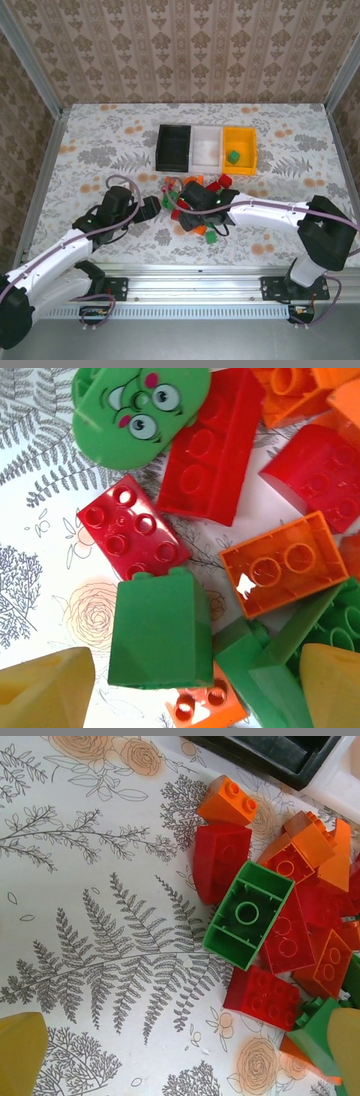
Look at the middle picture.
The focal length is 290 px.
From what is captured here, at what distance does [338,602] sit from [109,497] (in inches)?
4.45

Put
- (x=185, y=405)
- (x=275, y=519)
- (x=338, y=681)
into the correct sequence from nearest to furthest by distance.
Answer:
(x=338, y=681) → (x=185, y=405) → (x=275, y=519)

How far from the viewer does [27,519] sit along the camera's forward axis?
161 millimetres

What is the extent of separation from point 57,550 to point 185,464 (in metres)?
0.083

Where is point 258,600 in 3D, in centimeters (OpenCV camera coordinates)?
(3.4, 2.3, 12.5)

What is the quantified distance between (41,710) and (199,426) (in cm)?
11.8

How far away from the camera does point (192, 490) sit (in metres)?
0.127

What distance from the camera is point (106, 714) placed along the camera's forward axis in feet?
0.509

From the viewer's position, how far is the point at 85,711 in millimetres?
90

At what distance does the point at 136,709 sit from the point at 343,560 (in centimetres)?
12.7

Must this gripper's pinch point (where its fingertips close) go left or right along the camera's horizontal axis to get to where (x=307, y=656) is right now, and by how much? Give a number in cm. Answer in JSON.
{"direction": "right", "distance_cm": 3.3}

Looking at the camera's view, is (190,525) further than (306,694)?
Yes

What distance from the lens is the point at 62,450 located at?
0.523 feet

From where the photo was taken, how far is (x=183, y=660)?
3.80 inches

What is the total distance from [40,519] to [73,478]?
2.9cm

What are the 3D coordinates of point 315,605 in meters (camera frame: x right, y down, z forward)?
(0.058, 0.025, 0.121)

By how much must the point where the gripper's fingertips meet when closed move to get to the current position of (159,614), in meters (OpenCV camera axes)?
(-0.013, -0.011, 0.013)

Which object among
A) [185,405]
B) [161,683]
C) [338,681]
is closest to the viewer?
[338,681]

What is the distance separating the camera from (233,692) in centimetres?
13.6

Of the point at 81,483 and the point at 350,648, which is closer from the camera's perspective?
the point at 350,648

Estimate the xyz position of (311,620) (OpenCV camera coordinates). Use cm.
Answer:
(5.1, 2.8, 11.1)

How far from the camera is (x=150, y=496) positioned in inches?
6.07

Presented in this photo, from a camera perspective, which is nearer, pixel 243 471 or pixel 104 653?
pixel 243 471

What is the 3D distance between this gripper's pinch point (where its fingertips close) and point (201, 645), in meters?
0.015

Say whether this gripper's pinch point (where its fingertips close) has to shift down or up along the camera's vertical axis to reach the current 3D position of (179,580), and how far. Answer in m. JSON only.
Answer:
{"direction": "up", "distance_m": 0.023}

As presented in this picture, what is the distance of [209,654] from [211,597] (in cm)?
3.5

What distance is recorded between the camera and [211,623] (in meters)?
0.150
